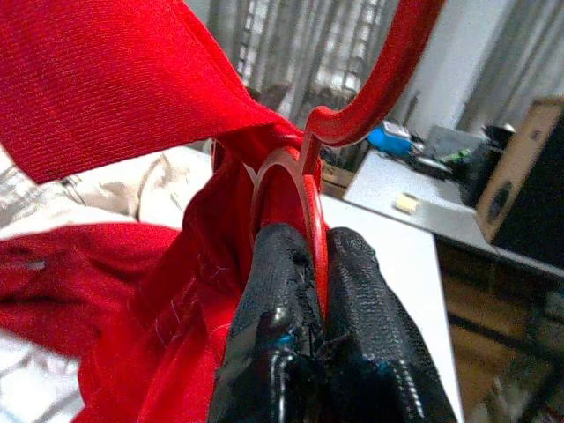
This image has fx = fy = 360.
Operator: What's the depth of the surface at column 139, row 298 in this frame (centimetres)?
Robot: 27.6
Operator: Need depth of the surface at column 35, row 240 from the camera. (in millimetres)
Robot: 335
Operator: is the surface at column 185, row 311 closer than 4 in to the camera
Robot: No.
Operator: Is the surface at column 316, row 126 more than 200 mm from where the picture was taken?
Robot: No.
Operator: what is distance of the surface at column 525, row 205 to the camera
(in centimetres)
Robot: 80.5
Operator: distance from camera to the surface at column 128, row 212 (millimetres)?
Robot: 434
